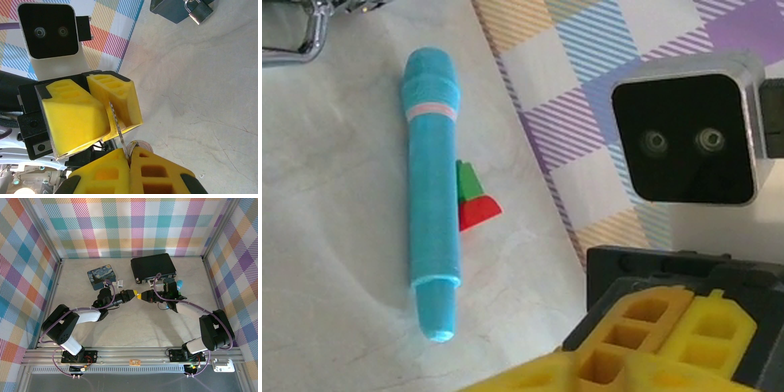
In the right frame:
Q1. How much is the width of the teal marker seen at <432, 207>?
(A) 0.069 metres (B) 0.034 metres
A1. (B) 0.034 metres

